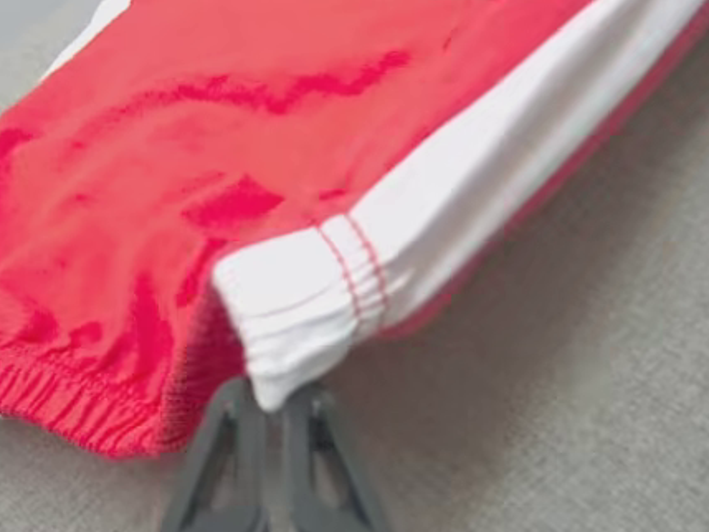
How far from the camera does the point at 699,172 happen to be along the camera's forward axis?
11.28 inches

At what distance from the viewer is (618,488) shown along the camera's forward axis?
20.6cm

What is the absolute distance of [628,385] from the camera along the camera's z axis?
228 millimetres

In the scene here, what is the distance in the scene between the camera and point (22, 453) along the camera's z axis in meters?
0.23

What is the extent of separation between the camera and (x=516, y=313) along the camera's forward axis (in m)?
0.25

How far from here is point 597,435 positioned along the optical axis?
21.7 centimetres

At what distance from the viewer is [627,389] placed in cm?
22.7
